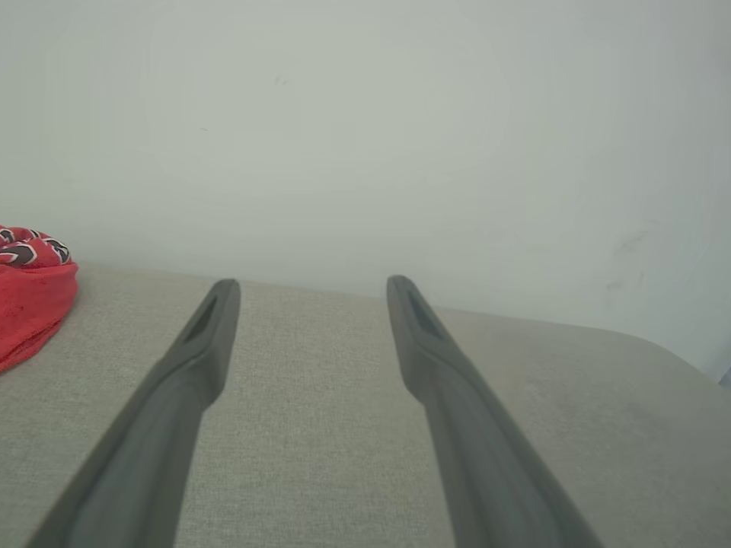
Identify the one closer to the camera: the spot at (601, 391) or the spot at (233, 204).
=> the spot at (601, 391)
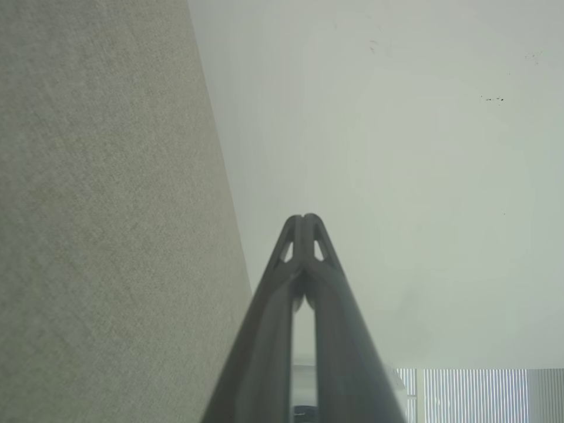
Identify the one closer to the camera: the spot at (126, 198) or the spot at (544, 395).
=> the spot at (126, 198)
